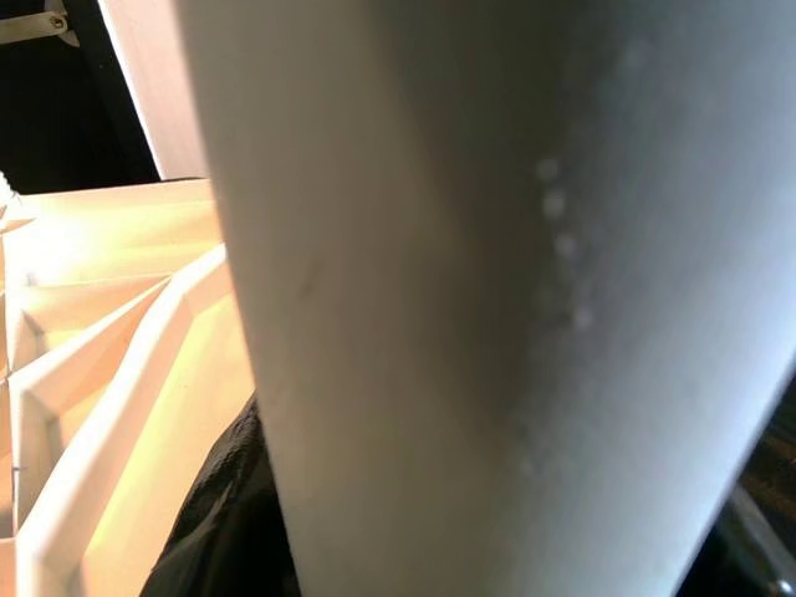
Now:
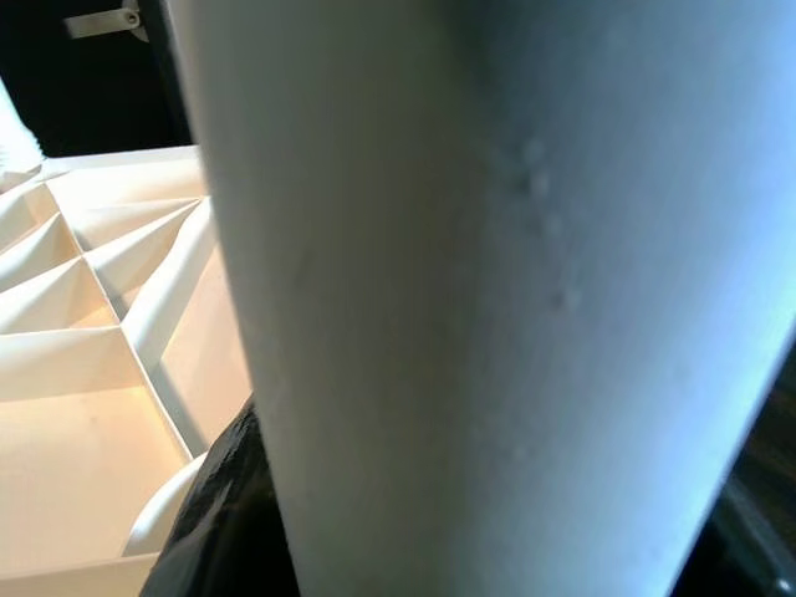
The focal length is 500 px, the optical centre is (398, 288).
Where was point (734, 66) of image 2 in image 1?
out of view
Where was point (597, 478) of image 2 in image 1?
out of view
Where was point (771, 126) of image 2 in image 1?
out of view
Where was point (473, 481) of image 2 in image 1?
out of view
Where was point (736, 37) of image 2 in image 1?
out of view
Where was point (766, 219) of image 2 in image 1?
out of view
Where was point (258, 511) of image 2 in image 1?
on the gripper
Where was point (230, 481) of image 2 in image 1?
on the gripper
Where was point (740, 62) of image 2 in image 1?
out of view
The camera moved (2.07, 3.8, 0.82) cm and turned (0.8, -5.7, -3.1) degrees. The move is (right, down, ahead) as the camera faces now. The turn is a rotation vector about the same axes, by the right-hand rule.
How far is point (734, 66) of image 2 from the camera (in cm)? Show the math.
Match in image 1: out of view, so can't triangulate
Depth by eye ≈ 3.9 cm
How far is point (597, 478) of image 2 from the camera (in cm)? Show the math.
Match in image 1: out of view, so can't triangulate
Depth by eye ≈ 5.3 cm
